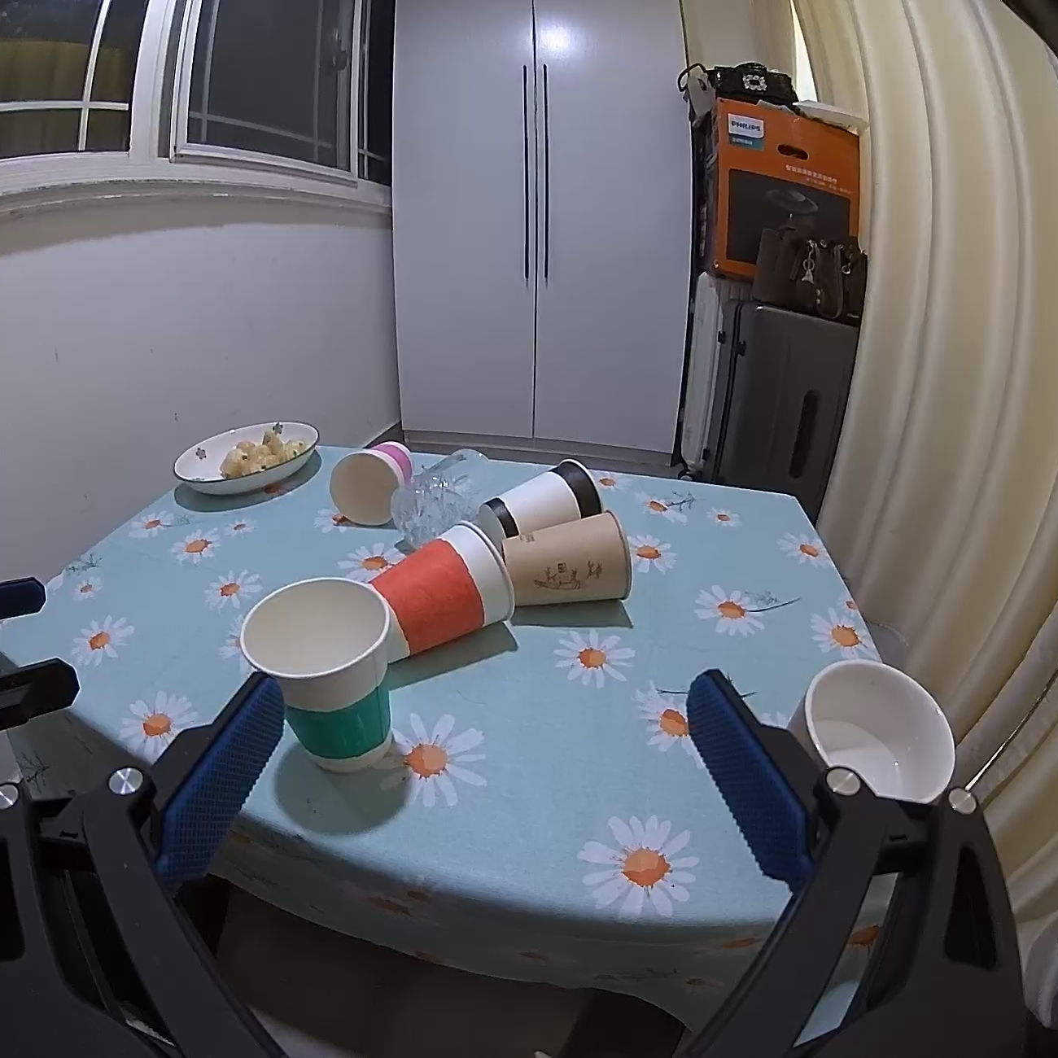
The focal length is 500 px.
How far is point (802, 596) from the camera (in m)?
0.377
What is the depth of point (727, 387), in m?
1.154
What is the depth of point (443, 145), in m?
1.290
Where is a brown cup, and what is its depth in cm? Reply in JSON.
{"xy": [580, 560], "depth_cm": 34.9}
